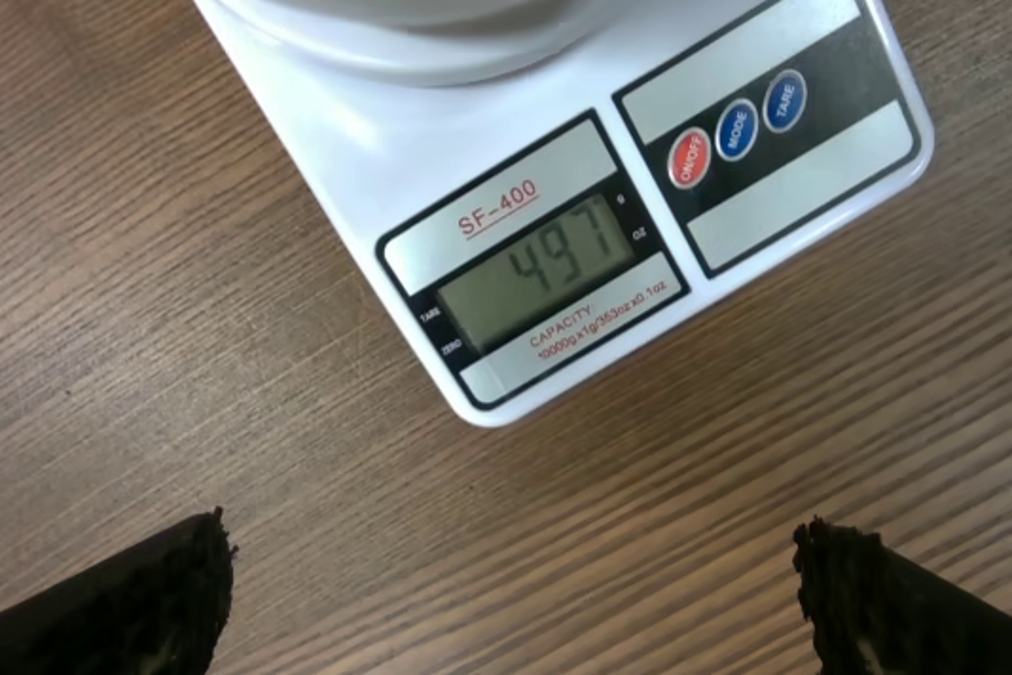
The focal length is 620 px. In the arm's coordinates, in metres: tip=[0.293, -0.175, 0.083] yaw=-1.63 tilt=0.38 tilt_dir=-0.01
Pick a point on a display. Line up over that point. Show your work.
Display: pixel (558, 273)
Spot straight below the gripper: (534, 421)
Offset right in the image: about 0.006 m
Offset up in the image: about 0.044 m
Image right, in the arm's axes = (cos(yaw), sin(yaw)) = (cos(-1.63), sin(-1.63)) = (-0.059, -0.998)
Image up, in the arm's axes = (-sin(yaw), cos(yaw)) = (0.998, -0.059)
Move = offset right * image right + offset up * image up = 0.006 * (-0.059, -0.998) + 0.044 * (0.998, -0.059) = (0.044, -0.009) m
Target = tip + move = (0.293, -0.175) + (0.044, -0.009) = (0.337, -0.184) m
Distance to move = sqrt(0.044^2 + (-0.009)^2) = 0.045 m
Lined up before moving (within 0.02 m)? 0.045 >= 0.02, so no
